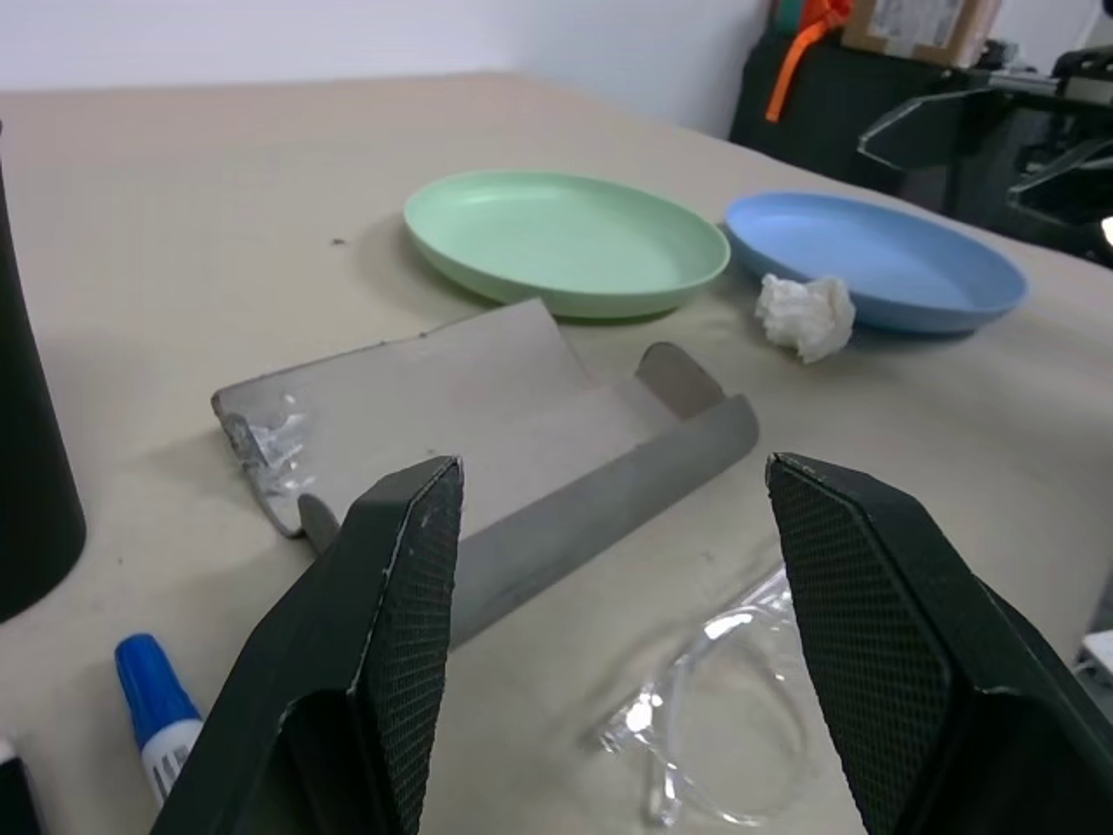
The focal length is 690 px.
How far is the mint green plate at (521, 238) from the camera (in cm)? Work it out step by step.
Actual size ≈ 17.9 cm
Endpoints: (407, 222), (724, 267)
Size in pixels = sqrt((724 - 407)^2 + (267 - 222)^2) = 320 px
Distance from the camera = focal length * actual size / size in pixels = 690 * 17.9 / 320 = 38.6 cm
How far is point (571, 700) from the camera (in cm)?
18.1
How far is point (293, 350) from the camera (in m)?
0.30
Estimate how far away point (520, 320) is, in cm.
30.2
